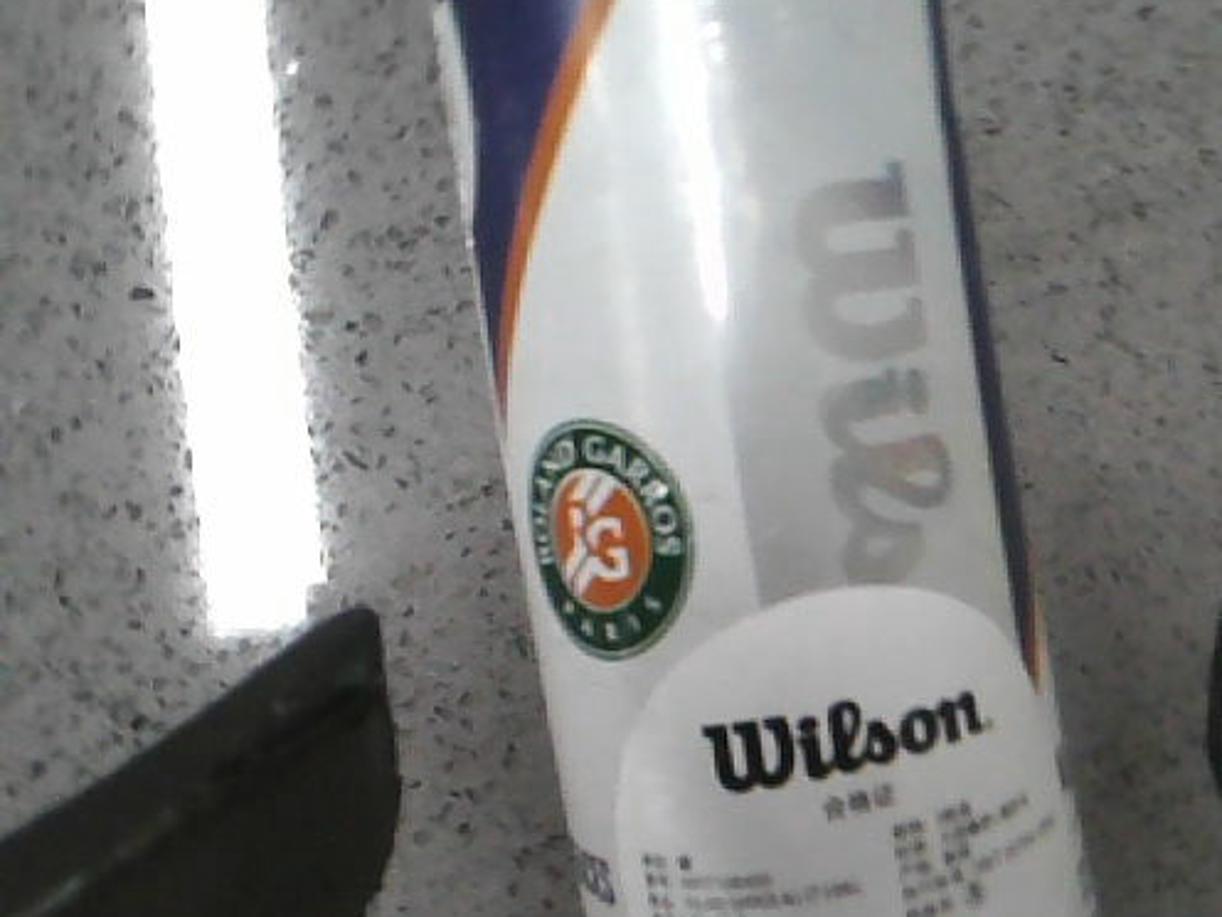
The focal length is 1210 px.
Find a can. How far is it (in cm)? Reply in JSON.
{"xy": [784, 624], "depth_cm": 14.7}
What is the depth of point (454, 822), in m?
0.206
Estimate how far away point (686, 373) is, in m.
0.147
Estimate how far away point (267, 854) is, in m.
0.089
